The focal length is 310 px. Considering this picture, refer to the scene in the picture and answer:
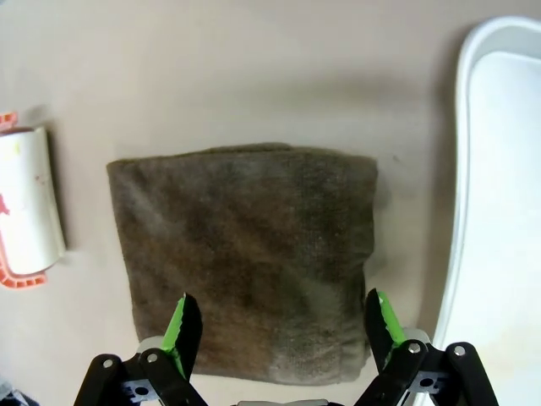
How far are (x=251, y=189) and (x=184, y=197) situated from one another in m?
0.042

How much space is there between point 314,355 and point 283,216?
97 mm

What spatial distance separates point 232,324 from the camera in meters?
0.196

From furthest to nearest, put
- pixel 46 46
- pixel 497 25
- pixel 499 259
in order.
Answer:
pixel 46 46
pixel 499 259
pixel 497 25

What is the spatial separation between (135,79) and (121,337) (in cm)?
21.6

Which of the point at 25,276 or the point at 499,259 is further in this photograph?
the point at 25,276

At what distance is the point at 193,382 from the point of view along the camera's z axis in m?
0.239

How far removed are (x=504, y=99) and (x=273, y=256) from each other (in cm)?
16.7

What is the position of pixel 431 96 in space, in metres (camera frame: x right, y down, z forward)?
(0.089, -0.062, 0.147)

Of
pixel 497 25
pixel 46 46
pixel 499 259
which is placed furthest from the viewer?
pixel 46 46

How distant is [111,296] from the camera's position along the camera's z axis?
0.753ft

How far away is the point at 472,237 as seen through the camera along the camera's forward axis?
0.158m

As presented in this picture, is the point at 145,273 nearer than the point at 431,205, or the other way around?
the point at 431,205

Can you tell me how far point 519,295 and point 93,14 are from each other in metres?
0.370

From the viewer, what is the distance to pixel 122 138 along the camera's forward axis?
0.190m

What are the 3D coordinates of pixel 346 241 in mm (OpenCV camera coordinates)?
(41, 17, 163)

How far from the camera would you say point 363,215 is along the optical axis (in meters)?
0.162

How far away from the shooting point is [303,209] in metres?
0.162

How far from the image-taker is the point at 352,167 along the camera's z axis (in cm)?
15.5

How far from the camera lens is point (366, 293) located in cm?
18.5

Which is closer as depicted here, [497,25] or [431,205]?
[497,25]

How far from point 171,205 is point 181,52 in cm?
9.5

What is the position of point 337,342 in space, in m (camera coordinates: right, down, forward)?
(0.043, 0.085, 0.182)
